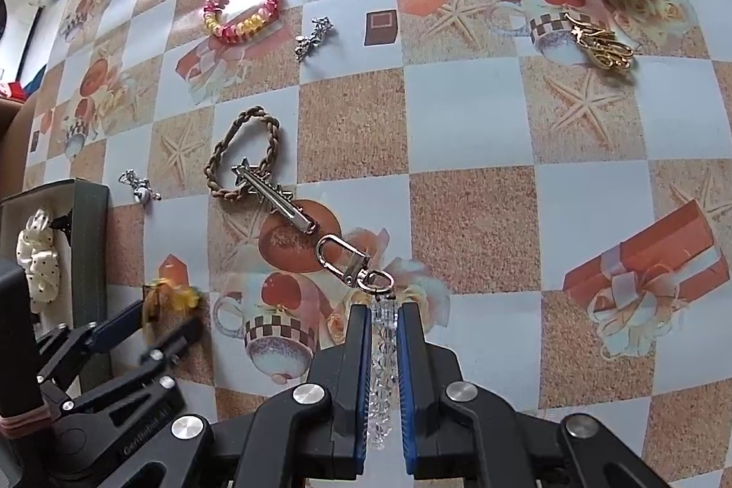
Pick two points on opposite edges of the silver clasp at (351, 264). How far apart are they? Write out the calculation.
Actual size ≈ 4.8 cm
Endpoints: (318, 240), (388, 292)
Size in the image = √((388 − 318)² + (292 − 240)²) = 87 px
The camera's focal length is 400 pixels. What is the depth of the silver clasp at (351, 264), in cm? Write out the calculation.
Distance = focal length × actual size / size in the image = 400 × 4.8 / 87 = 22.1 cm
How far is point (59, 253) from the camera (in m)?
0.283
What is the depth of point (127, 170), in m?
0.261
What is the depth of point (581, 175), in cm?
18.4
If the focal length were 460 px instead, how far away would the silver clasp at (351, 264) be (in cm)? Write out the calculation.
Distance = focal length × actual size / size in the image = 460 × 4.8 / 87 = 25.4 cm
